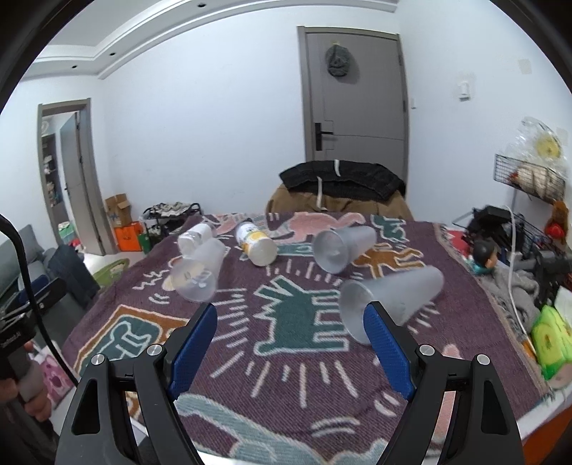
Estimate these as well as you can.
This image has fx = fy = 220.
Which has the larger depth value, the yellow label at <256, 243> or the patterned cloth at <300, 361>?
That's the yellow label.
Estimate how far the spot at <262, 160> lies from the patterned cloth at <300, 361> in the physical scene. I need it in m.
Close to 1.73 m.
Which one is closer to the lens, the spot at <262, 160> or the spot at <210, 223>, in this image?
The spot at <210, 223>, I think.
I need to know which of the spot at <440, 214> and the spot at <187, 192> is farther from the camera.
the spot at <187, 192>
